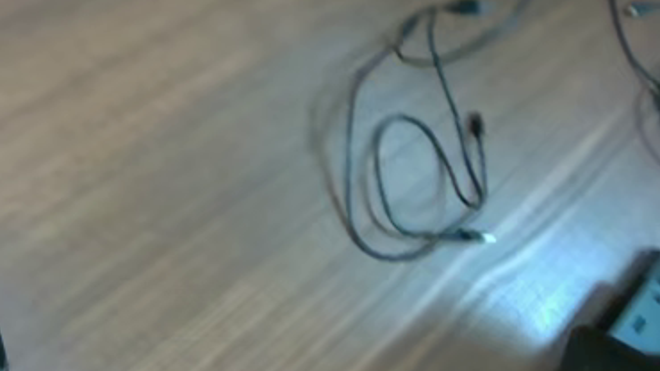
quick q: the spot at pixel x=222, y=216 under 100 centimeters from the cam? Yes
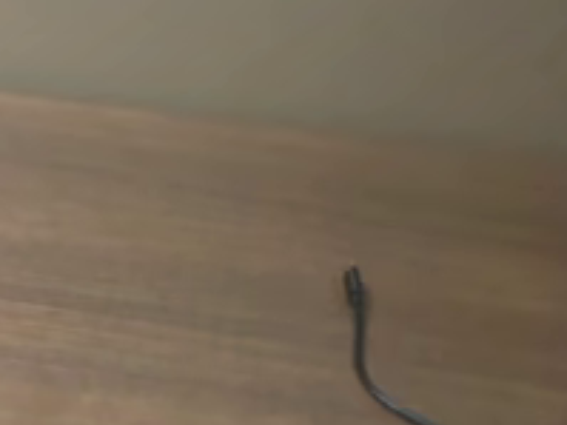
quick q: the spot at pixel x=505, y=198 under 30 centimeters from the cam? No
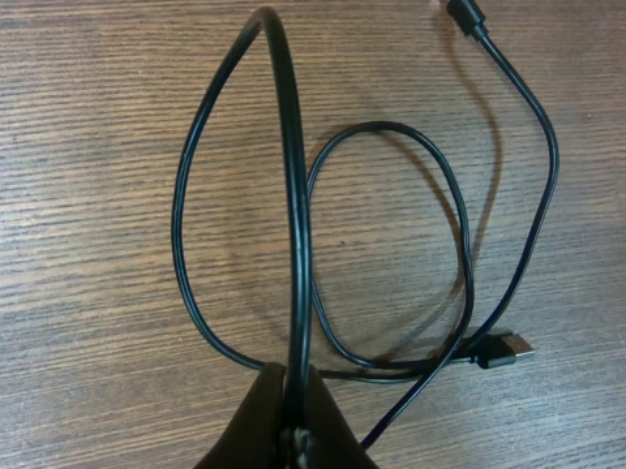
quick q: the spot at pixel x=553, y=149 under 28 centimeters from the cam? Yes
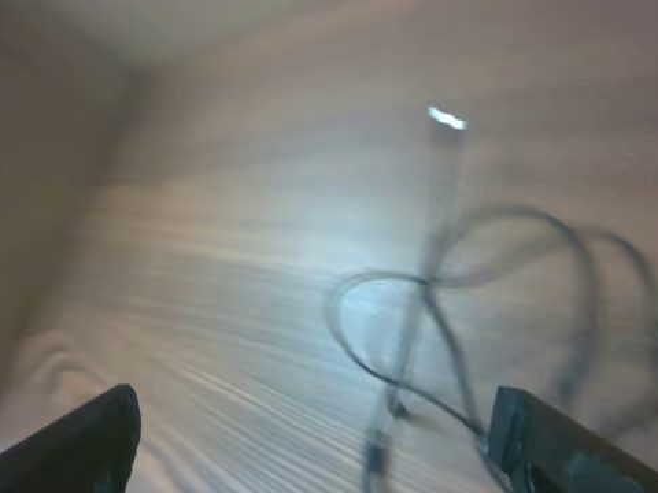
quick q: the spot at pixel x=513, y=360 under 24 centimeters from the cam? No
